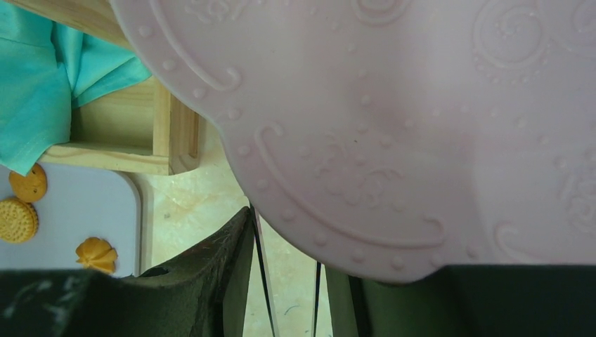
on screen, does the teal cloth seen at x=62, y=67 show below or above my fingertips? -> above
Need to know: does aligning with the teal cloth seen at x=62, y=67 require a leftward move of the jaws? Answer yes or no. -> yes
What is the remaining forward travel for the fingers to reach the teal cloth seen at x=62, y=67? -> 172 mm
